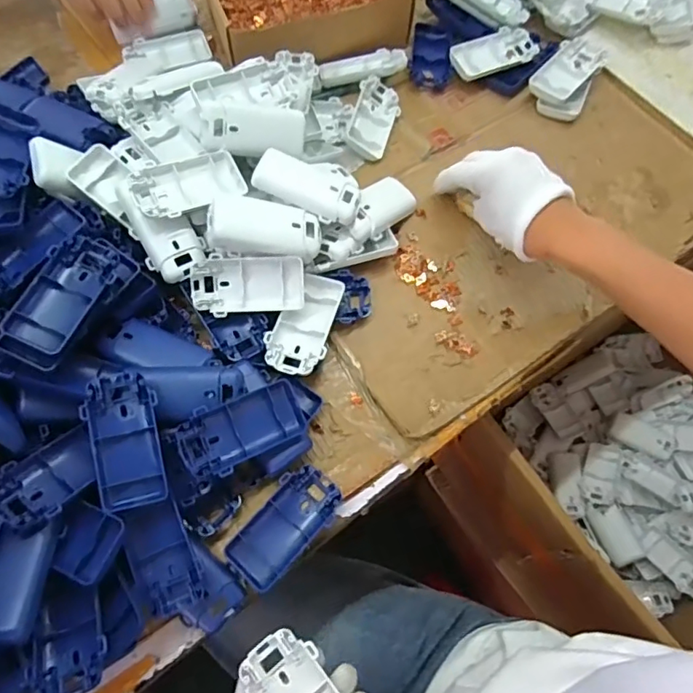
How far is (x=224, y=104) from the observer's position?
0.465m

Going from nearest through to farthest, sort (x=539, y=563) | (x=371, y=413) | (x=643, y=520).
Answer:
(x=371, y=413), (x=539, y=563), (x=643, y=520)

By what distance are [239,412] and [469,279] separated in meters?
0.254

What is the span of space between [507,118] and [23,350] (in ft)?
1.706

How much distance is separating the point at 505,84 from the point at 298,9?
26.0 cm

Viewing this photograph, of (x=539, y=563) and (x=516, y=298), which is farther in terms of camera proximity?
(x=539, y=563)

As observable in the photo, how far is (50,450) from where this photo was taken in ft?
1.263

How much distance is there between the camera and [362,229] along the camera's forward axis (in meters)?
0.485

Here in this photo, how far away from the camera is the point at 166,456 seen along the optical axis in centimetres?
39.4

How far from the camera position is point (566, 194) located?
1.517 feet

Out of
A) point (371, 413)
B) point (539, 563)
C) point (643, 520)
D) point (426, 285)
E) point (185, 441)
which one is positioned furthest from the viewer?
point (643, 520)

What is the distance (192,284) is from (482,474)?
422 millimetres

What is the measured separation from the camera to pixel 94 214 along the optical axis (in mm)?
445

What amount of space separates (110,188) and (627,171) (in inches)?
20.13

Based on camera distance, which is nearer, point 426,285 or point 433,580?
point 426,285

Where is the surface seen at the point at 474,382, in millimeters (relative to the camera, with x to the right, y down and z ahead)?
(110, 32, 475)

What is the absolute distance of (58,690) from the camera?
1.079 feet

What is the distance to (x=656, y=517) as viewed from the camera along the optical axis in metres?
0.758

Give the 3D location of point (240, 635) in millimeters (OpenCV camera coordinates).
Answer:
(-107, 292, 534)

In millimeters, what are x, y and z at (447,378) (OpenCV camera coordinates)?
(87, 29, 476)

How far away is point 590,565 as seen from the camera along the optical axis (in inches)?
21.20

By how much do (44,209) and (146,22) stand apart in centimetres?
29.2

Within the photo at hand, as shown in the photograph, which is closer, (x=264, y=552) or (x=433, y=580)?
(x=264, y=552)
